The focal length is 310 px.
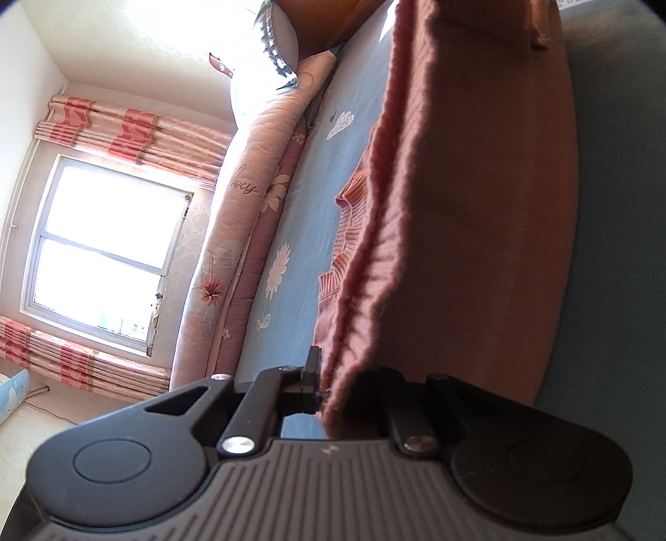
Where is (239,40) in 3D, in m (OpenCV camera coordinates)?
(-0.428, -1.143, 1.102)

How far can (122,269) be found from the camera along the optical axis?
2172mm

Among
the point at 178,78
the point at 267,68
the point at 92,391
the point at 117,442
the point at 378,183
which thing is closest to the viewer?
the point at 117,442

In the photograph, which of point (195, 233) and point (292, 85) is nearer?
point (292, 85)

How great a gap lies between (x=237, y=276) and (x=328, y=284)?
0.535m

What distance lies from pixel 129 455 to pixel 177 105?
280.2 cm

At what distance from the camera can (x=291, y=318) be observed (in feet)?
1.938

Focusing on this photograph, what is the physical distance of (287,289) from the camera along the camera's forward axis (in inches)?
26.10

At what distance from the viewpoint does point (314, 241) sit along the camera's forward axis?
1.961ft

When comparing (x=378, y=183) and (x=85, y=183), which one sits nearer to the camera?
(x=378, y=183)

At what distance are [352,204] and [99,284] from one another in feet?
8.439

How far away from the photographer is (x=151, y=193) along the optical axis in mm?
2195

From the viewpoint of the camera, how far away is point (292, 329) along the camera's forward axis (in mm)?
569

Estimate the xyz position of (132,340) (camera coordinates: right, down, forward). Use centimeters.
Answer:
(-168.4, 50.0, 223.3)

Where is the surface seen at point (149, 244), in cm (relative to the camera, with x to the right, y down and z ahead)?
(-149.1, -30.9, 224.3)

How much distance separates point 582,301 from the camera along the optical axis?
0.462 feet

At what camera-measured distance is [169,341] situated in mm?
2277

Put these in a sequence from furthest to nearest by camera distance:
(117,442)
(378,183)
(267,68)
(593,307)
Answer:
(267,68)
(593,307)
(378,183)
(117,442)

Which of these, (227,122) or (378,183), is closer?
(378,183)

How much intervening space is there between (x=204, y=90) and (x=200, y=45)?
0.566 m

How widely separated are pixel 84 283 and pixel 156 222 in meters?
0.850

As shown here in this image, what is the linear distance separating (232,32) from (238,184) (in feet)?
2.978

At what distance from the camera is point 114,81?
1.660 metres
